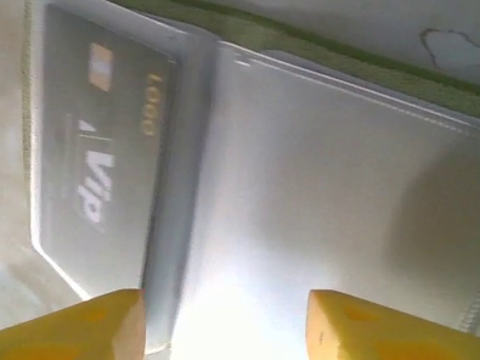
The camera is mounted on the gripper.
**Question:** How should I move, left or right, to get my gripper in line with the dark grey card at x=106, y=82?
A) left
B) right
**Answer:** A

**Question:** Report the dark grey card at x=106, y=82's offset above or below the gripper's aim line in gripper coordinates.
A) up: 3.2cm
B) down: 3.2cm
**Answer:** A

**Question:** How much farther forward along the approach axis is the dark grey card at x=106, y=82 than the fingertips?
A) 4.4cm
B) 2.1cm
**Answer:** A

